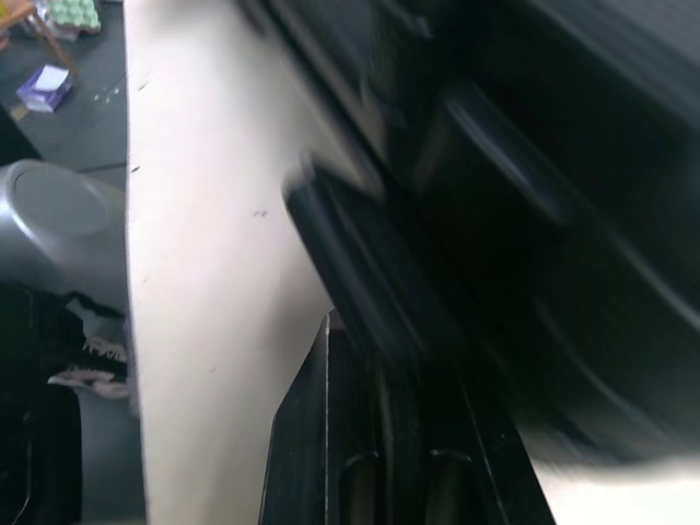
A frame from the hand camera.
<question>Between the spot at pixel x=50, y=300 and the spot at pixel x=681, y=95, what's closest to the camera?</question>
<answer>the spot at pixel x=681, y=95</answer>
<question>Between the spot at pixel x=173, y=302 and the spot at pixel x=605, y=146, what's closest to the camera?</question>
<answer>the spot at pixel x=605, y=146</answer>
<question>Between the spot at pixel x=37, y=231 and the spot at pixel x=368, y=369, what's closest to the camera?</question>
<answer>the spot at pixel x=368, y=369</answer>
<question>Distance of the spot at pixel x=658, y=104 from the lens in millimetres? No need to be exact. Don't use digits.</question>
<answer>sixty-seven millimetres</answer>
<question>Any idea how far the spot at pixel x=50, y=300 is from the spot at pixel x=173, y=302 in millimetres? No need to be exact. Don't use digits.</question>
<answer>two hundred twelve millimetres</answer>
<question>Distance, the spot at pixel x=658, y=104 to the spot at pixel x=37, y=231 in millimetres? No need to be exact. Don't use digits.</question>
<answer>two hundred ninety-eight millimetres</answer>
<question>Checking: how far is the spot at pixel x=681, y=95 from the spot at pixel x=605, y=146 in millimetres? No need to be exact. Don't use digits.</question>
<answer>twelve millimetres</answer>
